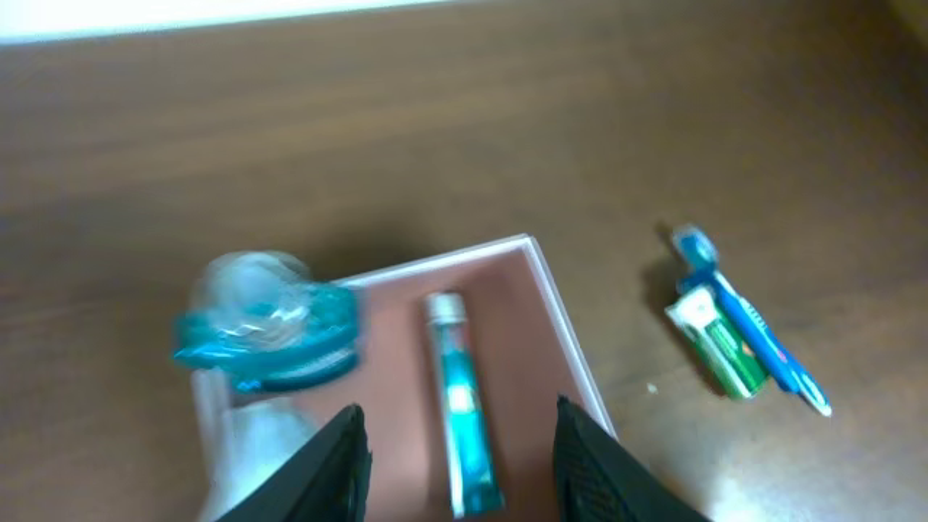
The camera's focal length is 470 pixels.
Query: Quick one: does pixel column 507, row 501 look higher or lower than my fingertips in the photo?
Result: Pixel column 507, row 501 is lower in the photo.
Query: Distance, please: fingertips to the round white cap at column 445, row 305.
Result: About 242 millimetres from the round white cap at column 445, row 305.
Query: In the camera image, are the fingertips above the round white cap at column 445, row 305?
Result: No.
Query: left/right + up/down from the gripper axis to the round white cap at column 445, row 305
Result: To center the round white cap at column 445, row 305 on the tool axis, the gripper moves 14 millimetres to the left and 104 millimetres down.
